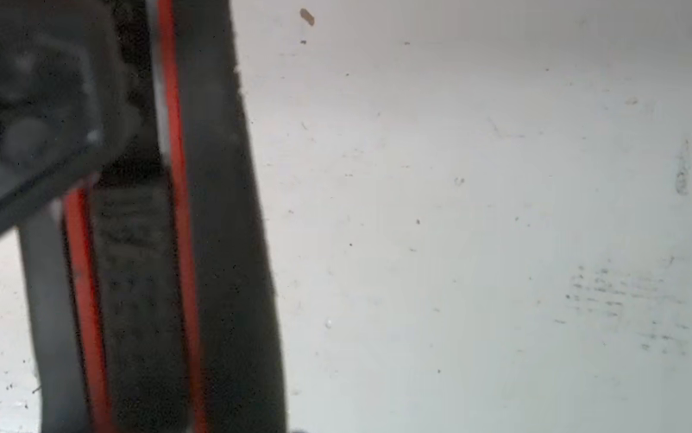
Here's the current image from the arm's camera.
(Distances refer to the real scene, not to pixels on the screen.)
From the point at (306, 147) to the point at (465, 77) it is 0.077 m.
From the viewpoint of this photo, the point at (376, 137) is 0.289 m away.
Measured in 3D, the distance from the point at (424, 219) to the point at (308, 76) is 0.081 m.
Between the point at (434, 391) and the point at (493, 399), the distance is 0.023 m.
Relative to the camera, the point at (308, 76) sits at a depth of 0.287 m.
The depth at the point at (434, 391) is 0.291 m.
